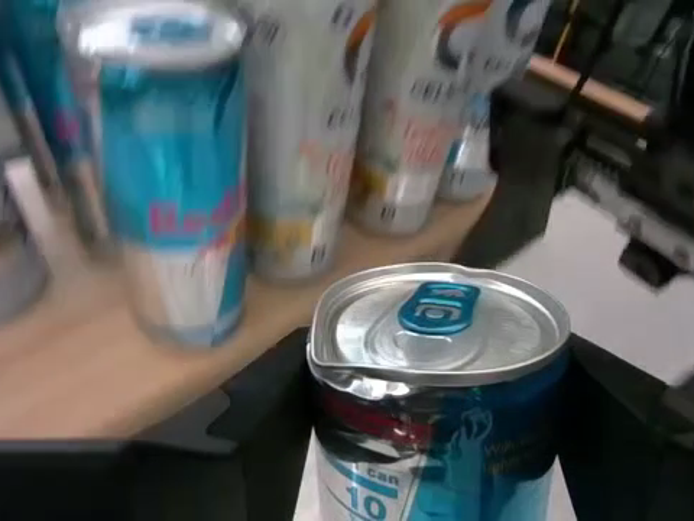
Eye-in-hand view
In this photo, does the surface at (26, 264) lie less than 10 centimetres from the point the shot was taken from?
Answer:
No
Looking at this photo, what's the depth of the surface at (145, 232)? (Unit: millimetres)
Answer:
Its depth is about 169 millimetres.
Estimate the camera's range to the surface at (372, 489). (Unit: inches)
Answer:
3.1 inches, roughly.
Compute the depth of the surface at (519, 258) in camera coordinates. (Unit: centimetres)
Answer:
That's 37.1 centimetres.
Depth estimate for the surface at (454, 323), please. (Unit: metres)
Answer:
Roughly 0.084 metres from the viewpoint.
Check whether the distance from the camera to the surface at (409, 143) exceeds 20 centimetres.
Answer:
Yes
